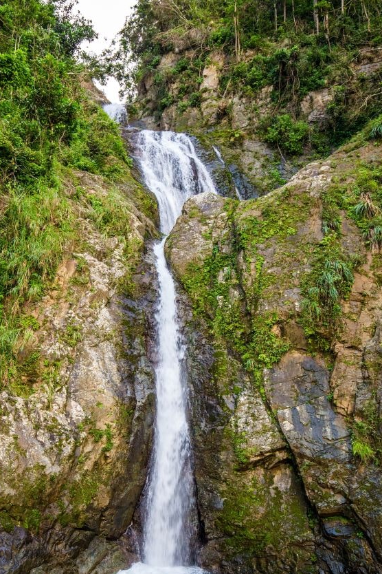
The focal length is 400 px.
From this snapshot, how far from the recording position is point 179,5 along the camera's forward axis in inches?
1086

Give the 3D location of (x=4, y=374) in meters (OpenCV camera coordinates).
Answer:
(-3.66, 1.71, 7.58)

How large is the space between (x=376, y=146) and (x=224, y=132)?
10654mm

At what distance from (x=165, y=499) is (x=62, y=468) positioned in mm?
2478

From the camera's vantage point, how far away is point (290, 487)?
780 cm

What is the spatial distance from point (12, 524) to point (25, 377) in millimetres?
2545

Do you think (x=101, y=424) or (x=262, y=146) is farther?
(x=262, y=146)

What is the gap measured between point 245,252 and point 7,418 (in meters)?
6.43

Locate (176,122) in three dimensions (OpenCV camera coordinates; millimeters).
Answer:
(-853, -9615, 23523)

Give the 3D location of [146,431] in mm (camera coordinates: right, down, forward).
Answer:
(-986, 3205, 8701)

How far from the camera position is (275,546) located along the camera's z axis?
7.42 meters

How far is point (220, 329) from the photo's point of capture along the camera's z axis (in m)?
9.65

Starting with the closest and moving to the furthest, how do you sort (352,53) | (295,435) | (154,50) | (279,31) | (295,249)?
1. (295,435)
2. (295,249)
3. (352,53)
4. (279,31)
5. (154,50)

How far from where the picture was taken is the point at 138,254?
1103 centimetres

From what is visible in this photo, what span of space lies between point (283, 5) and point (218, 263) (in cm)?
1988

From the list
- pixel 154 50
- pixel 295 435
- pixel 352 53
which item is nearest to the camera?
pixel 295 435

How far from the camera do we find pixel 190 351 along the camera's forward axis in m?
9.79

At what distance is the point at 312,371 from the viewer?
8.41 metres

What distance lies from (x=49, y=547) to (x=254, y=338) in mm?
5686

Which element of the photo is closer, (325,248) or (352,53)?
(325,248)

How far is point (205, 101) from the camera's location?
2272 centimetres

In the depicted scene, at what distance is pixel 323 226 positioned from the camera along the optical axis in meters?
9.58

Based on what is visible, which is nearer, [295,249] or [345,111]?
[295,249]
